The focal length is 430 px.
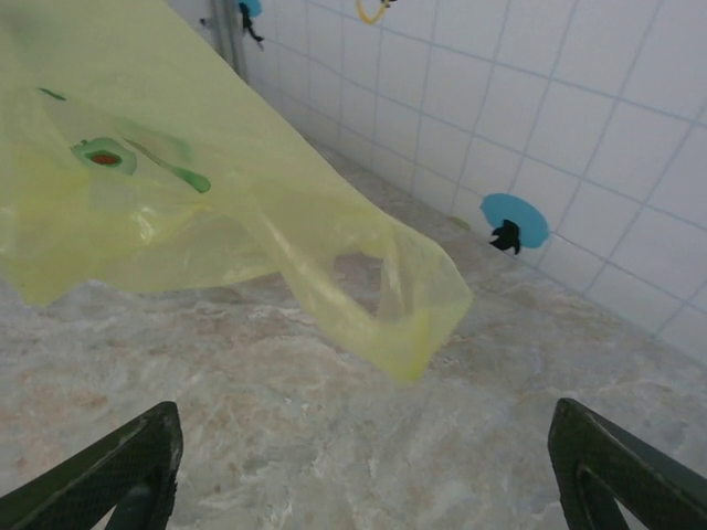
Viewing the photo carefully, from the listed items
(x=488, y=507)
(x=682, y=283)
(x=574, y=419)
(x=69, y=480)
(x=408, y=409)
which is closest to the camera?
(x=69, y=480)

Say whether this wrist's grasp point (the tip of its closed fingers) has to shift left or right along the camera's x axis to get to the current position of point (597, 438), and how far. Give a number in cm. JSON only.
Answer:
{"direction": "right", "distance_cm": 4.0}

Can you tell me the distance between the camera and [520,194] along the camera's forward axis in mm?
489

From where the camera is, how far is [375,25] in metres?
0.52

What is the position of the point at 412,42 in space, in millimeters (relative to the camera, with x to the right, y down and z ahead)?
(63, -258, 496)

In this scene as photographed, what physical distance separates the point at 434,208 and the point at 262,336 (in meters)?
0.31

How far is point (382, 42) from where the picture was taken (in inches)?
20.76

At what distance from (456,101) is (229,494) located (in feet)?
1.47

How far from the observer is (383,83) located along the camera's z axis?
1.827 ft

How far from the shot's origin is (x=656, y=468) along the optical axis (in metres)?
0.06

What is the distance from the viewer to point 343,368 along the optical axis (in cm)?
39.3

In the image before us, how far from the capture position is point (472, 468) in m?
0.33

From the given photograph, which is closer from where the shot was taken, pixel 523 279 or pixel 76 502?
pixel 76 502

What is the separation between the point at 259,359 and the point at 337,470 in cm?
12.4

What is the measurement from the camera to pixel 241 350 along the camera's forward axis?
1.323ft

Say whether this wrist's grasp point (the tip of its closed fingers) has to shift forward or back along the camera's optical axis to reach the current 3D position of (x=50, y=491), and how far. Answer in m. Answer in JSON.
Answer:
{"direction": "back", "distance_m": 0.036}

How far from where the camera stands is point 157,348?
402 millimetres

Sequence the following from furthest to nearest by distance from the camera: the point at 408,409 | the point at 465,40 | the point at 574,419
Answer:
the point at 465,40 → the point at 408,409 → the point at 574,419

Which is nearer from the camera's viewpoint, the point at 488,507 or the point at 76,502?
the point at 76,502

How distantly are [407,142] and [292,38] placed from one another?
252mm

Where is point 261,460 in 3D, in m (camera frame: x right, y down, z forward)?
(-0.074, 0.150, 0.331)

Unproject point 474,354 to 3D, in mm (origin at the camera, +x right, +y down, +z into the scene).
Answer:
(110, 84, 406)

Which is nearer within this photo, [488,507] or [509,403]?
[488,507]

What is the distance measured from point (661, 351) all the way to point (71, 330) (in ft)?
1.87

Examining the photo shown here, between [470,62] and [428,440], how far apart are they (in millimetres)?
378

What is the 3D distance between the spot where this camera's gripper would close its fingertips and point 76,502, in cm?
5.4

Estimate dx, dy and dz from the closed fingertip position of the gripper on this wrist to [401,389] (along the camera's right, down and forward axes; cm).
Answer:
(3.6, 7.4, 28.4)
